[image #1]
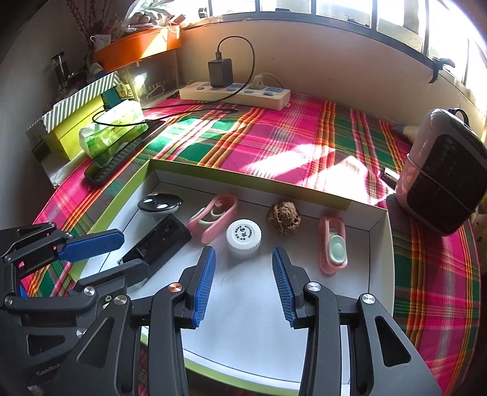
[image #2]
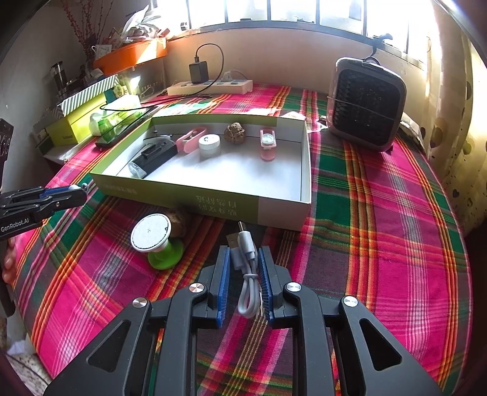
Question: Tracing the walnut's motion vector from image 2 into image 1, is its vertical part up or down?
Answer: Down

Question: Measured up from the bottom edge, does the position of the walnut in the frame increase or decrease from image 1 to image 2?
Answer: Increase

